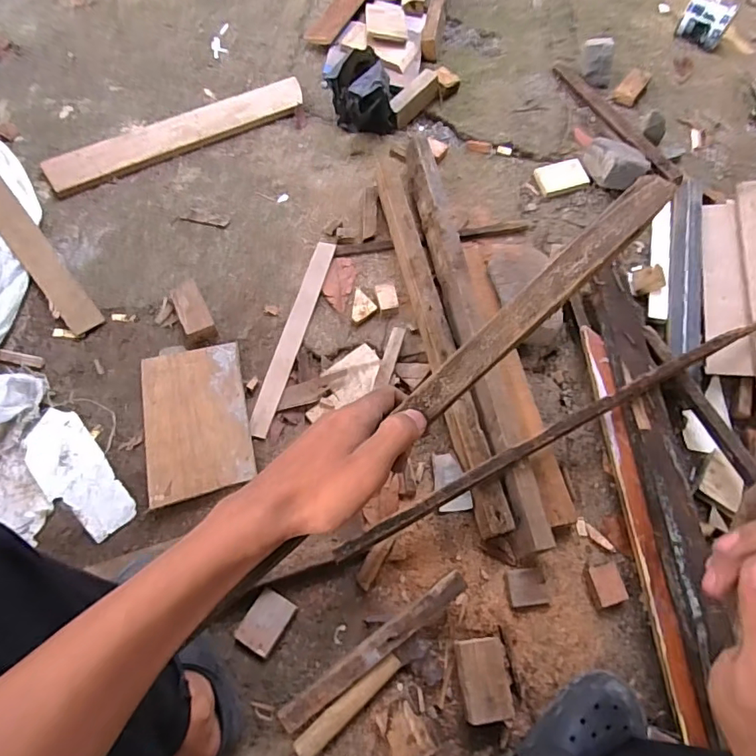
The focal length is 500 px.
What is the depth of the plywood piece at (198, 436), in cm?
85.7
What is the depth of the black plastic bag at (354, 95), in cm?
118.3
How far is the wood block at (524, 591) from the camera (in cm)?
75.7
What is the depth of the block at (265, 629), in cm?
72.6
